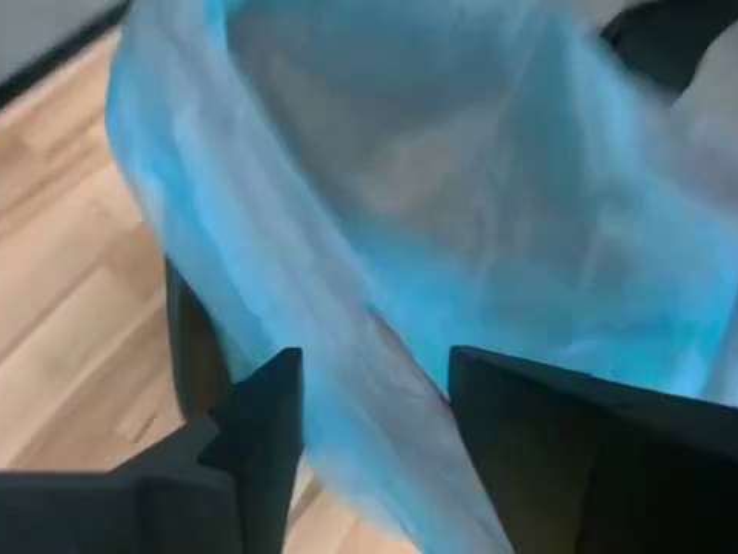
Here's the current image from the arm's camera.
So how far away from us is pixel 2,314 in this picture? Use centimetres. 32.6cm
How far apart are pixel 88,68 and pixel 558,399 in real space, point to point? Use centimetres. 46.0cm
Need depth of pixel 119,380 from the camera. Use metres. 0.341m
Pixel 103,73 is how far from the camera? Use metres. 0.402m
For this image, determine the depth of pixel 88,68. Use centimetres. 39.8cm
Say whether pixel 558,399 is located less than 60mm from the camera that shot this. no
